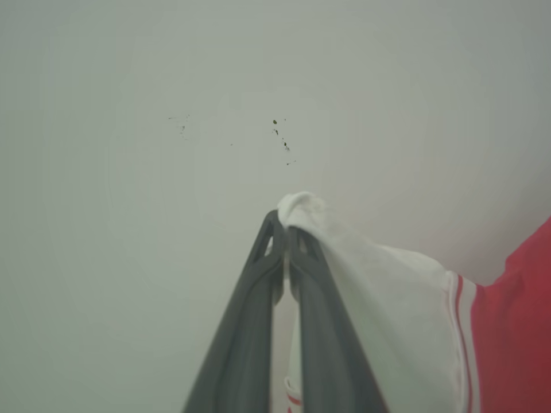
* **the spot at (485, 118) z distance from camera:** 38.8 centimeters.
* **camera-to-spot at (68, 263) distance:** 37.1 centimeters.
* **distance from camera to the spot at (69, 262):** 37.2 centimeters.
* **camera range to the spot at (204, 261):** 39.9 centimeters.
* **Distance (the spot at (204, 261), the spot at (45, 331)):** 17.9 centimeters.
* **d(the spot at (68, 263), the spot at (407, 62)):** 53.1 centimeters.
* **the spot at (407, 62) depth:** 37.7 centimeters.
